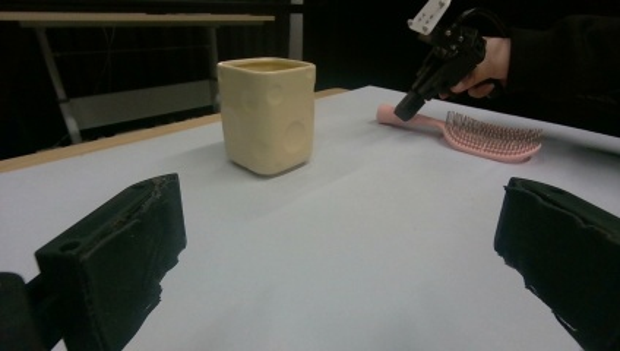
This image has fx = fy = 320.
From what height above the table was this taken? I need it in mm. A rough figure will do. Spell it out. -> One hundred sixty millimetres.
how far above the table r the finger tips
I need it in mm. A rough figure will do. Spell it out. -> One hundred two millimetres.
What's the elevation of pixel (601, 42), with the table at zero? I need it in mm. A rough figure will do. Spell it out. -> One hundred forty-one millimetres.
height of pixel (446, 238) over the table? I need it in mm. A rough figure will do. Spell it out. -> Zero millimetres.
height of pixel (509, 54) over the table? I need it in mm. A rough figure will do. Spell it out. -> One hundred twenty-one millimetres.
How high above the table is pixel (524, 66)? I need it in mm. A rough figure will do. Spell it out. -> One hundred eight millimetres.
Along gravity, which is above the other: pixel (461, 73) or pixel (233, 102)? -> Pixel (461, 73).
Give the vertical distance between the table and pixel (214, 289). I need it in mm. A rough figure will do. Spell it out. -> Zero millimetres.
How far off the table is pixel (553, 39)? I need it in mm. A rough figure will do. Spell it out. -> One hundred forty-one millimetres.
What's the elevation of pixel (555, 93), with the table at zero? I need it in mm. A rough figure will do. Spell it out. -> Eighty millimetres.
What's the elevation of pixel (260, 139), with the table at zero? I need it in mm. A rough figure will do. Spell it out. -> Forty-seven millimetres.
